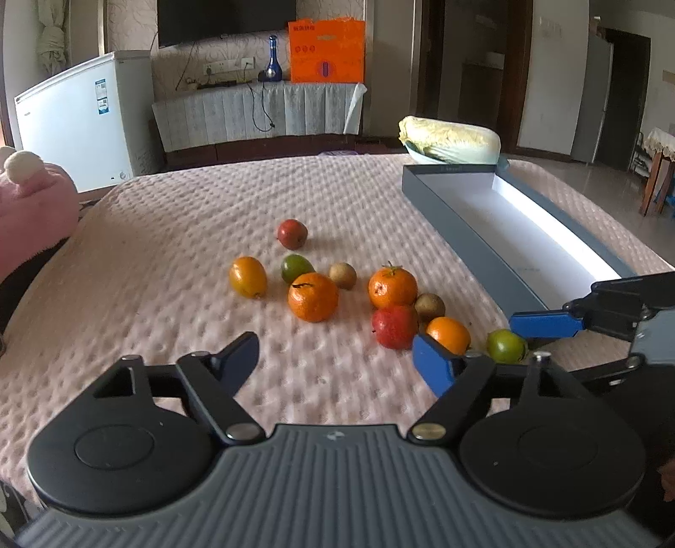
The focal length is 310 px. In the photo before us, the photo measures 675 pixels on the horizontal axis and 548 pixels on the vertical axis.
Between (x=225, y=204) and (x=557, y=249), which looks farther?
(x=225, y=204)

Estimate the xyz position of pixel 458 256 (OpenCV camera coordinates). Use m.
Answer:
(0.133, -0.009, 0.327)

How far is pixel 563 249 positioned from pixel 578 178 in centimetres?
273.5

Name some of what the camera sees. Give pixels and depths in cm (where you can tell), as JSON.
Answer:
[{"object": "white freezer", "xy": [72, 114]}, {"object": "cabbage", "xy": [449, 139], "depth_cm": 51.4}, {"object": "pink bedspread", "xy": [169, 261], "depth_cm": 30.9}, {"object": "pink plush toy", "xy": [30, 202]}, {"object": "low cabinet", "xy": [257, 110], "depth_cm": 158.6}]

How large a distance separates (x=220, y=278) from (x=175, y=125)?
173.0 cm

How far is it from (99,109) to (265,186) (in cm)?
153.7

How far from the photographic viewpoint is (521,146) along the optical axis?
2.36m

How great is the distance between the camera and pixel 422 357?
127 millimetres

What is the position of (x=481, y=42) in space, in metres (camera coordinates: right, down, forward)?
(1.659, -2.551, 2.664)

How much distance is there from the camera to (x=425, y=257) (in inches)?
12.67

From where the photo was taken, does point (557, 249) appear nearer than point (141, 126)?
Yes

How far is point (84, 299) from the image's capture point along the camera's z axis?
25.1cm

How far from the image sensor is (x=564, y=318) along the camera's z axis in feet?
0.52

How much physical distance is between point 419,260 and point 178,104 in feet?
5.84

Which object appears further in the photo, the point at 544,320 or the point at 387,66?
the point at 387,66

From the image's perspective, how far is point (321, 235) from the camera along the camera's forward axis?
1.164ft

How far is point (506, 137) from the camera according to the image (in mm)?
2409

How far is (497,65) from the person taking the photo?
7.624ft
